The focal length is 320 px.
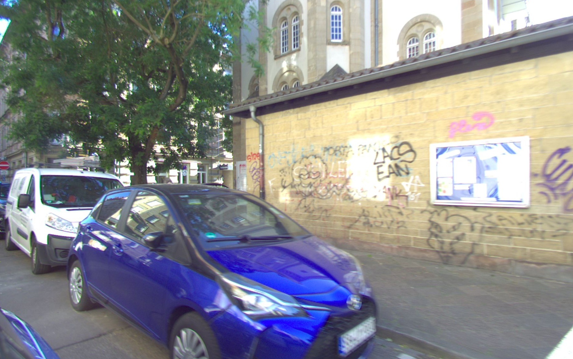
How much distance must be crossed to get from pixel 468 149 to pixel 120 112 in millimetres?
10590

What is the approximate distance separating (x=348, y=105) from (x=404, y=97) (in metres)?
1.17

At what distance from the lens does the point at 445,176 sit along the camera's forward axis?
17.9 ft

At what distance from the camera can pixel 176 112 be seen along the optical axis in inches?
489

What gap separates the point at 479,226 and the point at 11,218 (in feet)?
30.4

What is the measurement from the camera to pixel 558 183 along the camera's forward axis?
4489mm

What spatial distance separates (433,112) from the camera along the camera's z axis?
220 inches

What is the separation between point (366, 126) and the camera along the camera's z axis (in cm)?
638

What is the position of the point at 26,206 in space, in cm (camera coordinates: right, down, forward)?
(-468, 46, 570)

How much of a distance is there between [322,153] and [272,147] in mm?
1558

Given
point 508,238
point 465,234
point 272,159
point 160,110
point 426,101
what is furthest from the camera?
point 160,110

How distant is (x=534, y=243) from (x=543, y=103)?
6.43ft

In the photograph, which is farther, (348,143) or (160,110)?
(160,110)

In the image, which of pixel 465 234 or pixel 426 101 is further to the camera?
pixel 426 101

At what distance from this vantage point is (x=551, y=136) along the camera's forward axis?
4.53 m

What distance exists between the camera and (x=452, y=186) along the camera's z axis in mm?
5351

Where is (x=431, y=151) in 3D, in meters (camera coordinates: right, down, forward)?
(2.54, -0.47, 5.59)

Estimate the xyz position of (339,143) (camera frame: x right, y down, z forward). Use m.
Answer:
(1.15, -0.76, 6.81)

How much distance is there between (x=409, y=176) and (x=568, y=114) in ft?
7.62

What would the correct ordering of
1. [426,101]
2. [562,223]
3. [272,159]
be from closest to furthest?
[562,223], [426,101], [272,159]

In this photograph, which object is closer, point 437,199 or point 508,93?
point 508,93

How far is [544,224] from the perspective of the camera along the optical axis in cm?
459

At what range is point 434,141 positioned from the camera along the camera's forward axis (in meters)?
5.47
